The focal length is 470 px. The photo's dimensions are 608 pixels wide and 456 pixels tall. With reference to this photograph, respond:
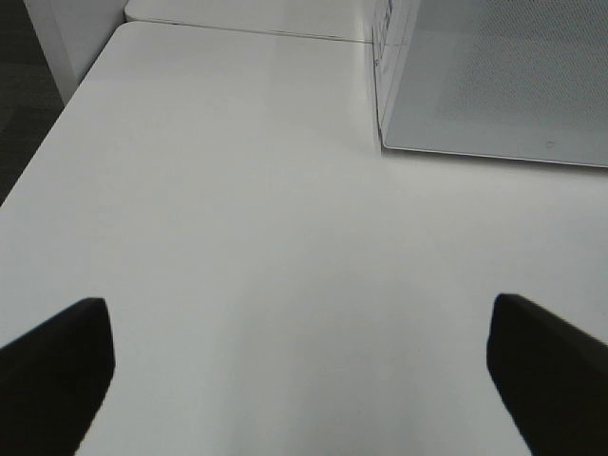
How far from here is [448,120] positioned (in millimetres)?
453

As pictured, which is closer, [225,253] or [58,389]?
[58,389]

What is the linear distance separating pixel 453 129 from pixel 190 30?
0.384 meters

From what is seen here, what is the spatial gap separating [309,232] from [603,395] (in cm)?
34.5

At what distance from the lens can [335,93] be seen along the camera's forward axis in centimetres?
56.6

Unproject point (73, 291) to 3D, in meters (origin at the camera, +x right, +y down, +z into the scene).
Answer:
(-0.178, 0.065, 0.369)

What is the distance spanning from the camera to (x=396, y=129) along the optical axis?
469 millimetres

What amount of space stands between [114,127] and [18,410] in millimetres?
459

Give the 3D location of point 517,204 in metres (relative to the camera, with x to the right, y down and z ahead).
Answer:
(0.209, -0.003, 0.460)

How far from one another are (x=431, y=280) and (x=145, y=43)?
18.39 inches

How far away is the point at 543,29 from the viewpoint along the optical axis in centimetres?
38.5

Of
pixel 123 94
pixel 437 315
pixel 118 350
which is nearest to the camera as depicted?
pixel 118 350

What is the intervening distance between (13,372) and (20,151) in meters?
1.503

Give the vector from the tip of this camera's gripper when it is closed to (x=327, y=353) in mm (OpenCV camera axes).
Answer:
(19, 77, 227)

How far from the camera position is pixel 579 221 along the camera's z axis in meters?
0.449

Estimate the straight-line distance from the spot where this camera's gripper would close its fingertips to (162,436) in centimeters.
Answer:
23.4

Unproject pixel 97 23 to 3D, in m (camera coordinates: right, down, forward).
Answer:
(-0.258, -0.232, 0.596)

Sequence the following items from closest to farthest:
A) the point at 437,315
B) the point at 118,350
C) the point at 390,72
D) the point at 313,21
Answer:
the point at 118,350, the point at 437,315, the point at 390,72, the point at 313,21

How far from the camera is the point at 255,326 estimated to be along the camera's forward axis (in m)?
0.358

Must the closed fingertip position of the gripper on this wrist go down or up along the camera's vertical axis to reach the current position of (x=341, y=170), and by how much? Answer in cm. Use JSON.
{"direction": "up", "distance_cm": 7.0}

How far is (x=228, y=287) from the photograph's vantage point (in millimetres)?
379

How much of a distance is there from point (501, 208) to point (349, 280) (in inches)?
6.93

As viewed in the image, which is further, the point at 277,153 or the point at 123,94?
the point at 123,94

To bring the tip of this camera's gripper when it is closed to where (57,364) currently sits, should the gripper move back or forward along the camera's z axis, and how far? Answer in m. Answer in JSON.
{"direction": "back", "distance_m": 0.026}

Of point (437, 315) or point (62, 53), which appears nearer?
point (437, 315)

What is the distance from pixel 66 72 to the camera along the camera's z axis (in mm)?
562

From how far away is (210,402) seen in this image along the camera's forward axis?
1.048ft
